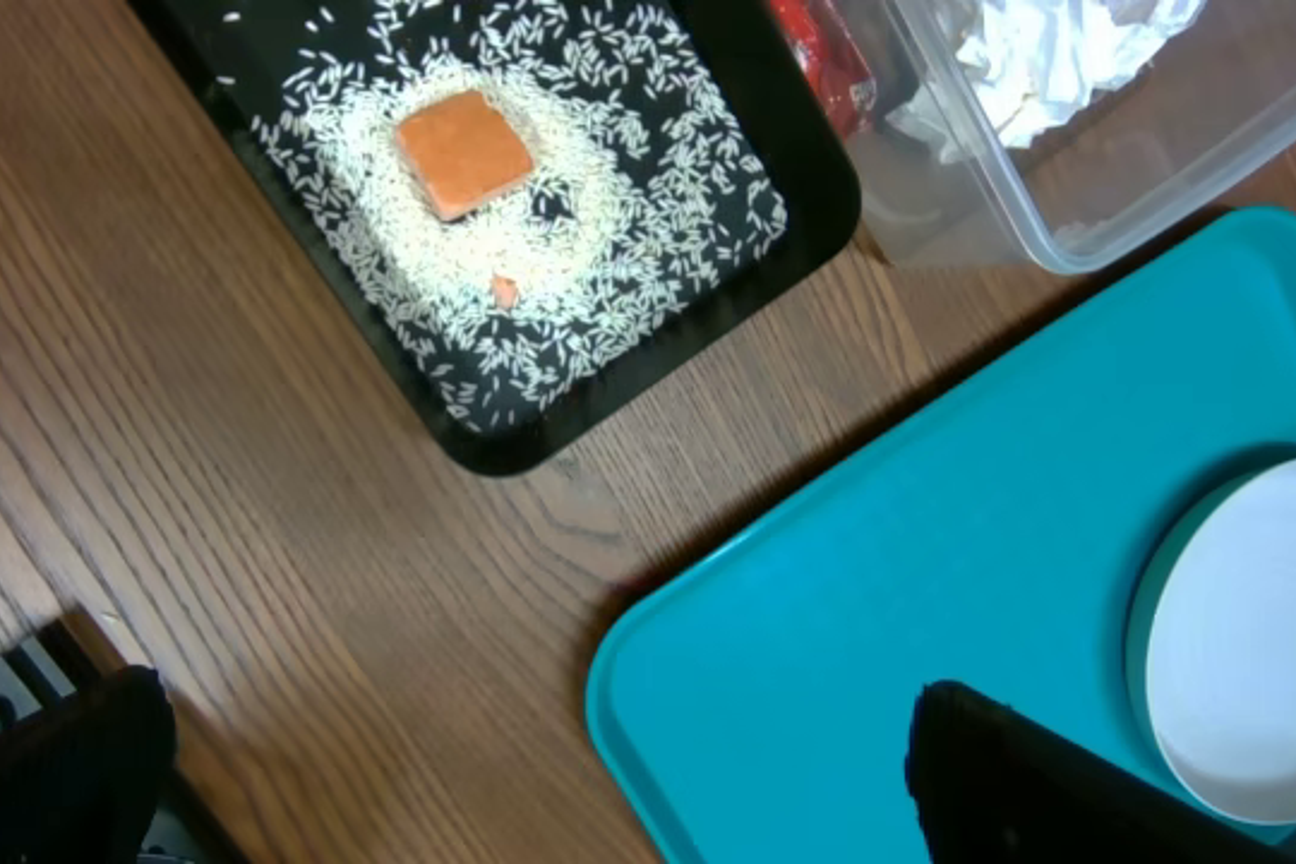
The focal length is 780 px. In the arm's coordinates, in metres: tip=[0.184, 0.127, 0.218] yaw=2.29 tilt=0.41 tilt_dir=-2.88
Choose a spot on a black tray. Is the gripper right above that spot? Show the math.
Black tray: at (212, 46)
Where the gripper would land: (435, 465)
Gap right in the image ≈ -0.081 m
Gap up in the image ≈ 0.156 m
Image right, in the arm's axes = (cos(yaw), sin(yaw)) = (cos(2.29), sin(2.29)) = (-0.659, 0.752)
Image up, in the arm's axes = (-sin(yaw), cos(yaw)) = (-0.752, -0.659)
Move = gap right × image right + gap up × image up = -0.081 × (-0.659, 0.752) + 0.156 × (-0.752, -0.659) = (-0.064, -0.164) m
New position = tip + move = (0.184, 0.127) + (-0.064, -0.164) = (0.120, -0.037) m
Distance to move = √((-0.064)² + (-0.164)²) = 0.176 m
Lined up (within 0.02 m)? 0.176 ≥ 0.02, so no
